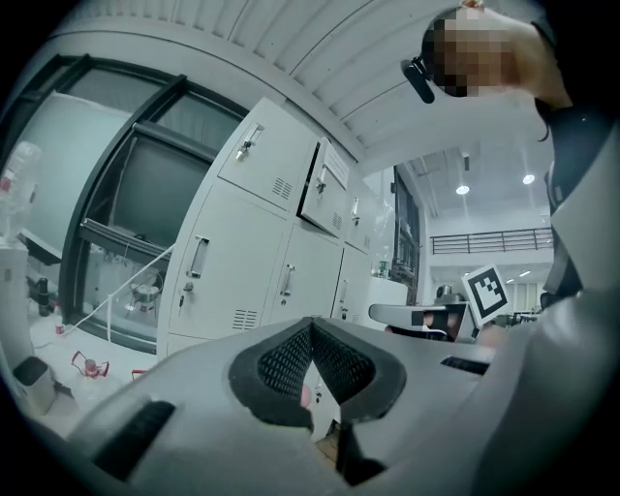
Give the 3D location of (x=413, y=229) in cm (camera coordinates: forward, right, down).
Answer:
(428.8, 343.1, -56.5)

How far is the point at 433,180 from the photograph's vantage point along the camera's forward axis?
386.9 centimetres

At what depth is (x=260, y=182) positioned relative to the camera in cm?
44.7

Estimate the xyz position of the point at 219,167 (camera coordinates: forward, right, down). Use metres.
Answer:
(0.362, -0.272, -0.235)

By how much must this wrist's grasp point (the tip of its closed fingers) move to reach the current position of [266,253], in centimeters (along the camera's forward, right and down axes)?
(34.5, -14.8, -3.0)

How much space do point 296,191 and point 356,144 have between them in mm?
1608

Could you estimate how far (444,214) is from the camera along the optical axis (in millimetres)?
4972

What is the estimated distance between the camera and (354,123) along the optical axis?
137.7 centimetres

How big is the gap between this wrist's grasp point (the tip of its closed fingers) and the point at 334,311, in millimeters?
580

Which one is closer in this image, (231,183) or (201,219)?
(201,219)

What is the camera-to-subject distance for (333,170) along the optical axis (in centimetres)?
64.0

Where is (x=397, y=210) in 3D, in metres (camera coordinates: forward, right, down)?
(2.733, 1.810, -0.736)

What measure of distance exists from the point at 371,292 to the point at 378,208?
0.609m

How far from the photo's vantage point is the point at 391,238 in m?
1.138

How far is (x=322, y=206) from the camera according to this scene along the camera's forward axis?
1.902 ft

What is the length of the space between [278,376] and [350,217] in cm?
74.8

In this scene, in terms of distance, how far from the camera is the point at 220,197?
1.206 feet

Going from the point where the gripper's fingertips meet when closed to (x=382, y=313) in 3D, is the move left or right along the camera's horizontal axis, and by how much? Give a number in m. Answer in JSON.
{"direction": "right", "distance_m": 0.089}

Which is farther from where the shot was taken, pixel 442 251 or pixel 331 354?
pixel 442 251

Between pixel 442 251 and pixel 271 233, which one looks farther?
pixel 442 251

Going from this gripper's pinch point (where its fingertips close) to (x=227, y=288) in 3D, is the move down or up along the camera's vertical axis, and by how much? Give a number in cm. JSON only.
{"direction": "down", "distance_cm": 6.7}

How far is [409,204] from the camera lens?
4.284 meters

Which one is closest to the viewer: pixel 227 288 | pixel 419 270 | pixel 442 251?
pixel 227 288

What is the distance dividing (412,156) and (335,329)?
6.245 ft

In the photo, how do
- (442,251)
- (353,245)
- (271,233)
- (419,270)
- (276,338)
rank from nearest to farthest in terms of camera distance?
(276,338) < (271,233) < (353,245) < (419,270) < (442,251)

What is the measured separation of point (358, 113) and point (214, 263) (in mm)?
1913

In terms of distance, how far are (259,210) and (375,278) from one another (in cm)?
75.5
